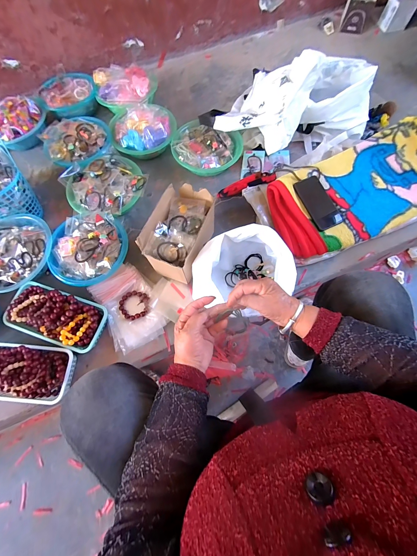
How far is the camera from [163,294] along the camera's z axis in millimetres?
685

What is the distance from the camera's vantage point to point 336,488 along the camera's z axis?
200 mm

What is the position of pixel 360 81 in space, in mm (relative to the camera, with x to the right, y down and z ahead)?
(489, -631, 755)

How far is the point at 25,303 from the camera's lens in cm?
60.6

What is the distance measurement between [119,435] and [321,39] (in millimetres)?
1740

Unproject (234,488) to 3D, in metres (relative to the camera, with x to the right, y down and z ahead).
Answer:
(0.025, 0.201, 0.224)

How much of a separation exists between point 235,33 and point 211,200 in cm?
107.6

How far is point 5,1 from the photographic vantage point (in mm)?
781

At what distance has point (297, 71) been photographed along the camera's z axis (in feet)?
2.24

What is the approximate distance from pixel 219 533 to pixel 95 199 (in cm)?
77.5

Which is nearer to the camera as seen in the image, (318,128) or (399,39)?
(318,128)

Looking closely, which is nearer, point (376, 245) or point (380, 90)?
point (376, 245)

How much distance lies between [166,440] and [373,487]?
0.769 ft

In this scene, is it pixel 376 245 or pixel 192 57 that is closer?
pixel 376 245

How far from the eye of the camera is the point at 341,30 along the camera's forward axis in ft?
3.79

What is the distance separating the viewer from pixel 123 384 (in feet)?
1.28

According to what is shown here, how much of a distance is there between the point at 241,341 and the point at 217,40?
137.5 cm

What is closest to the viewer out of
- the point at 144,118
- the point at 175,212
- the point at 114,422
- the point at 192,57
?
the point at 114,422

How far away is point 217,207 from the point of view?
759 millimetres

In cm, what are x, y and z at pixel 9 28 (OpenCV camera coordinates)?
(-70.0, -88.0, 82.7)

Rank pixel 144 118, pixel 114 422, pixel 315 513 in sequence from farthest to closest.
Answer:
1. pixel 144 118
2. pixel 114 422
3. pixel 315 513

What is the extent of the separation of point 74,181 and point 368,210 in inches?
35.69

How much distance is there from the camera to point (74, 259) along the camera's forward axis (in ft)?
2.15
